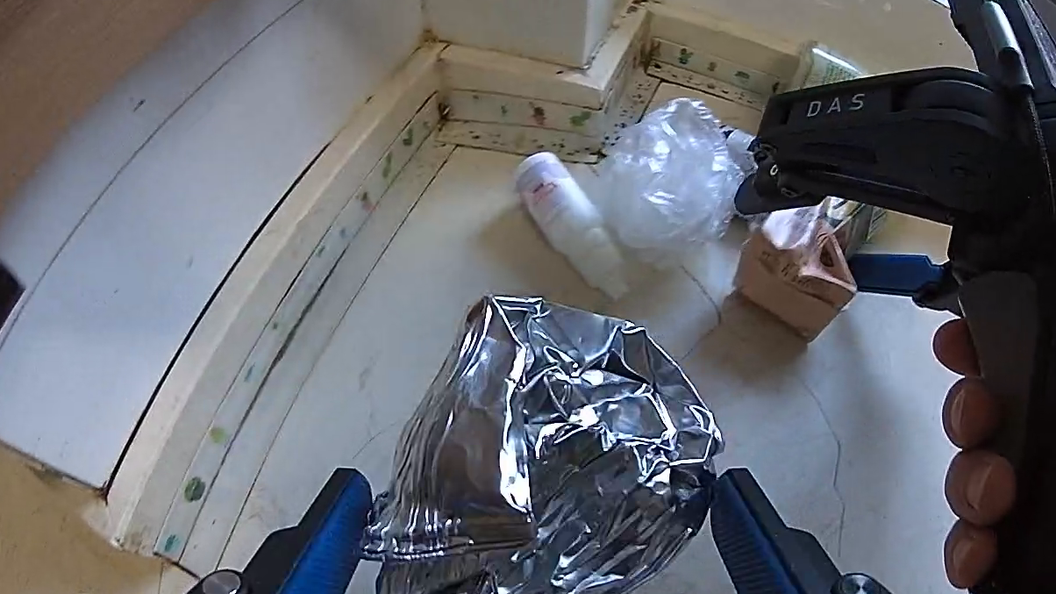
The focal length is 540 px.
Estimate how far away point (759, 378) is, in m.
0.21
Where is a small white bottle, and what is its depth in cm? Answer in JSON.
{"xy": [563, 211], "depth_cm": 22.2}
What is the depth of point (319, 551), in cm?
8.2
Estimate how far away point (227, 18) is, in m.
0.13
